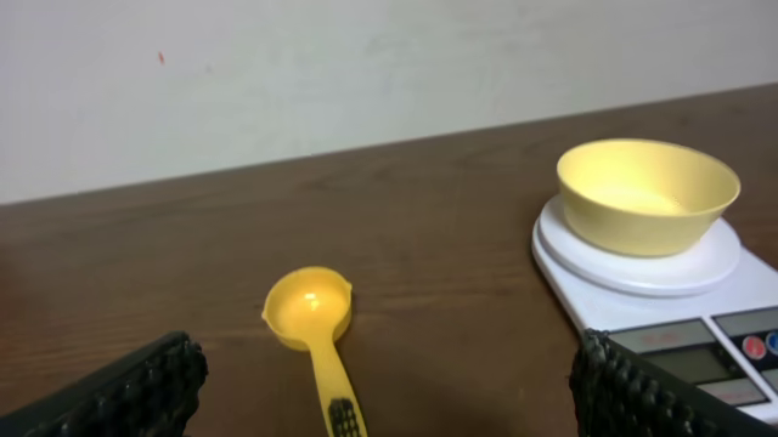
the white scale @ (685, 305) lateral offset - Right by 19.6cm.
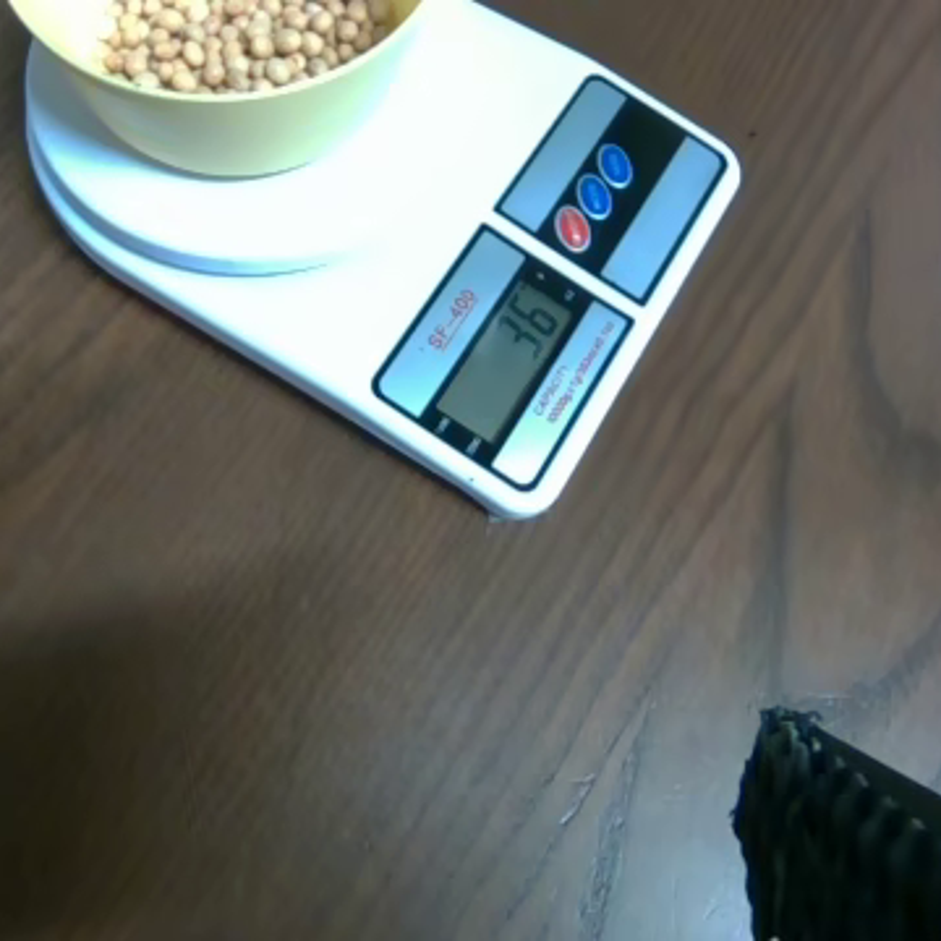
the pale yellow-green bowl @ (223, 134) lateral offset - Left by 3.2cm.
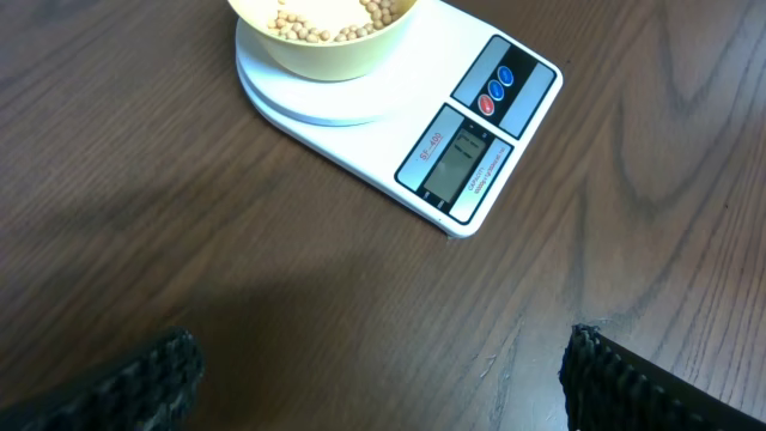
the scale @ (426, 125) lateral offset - Right by 2.7cm.
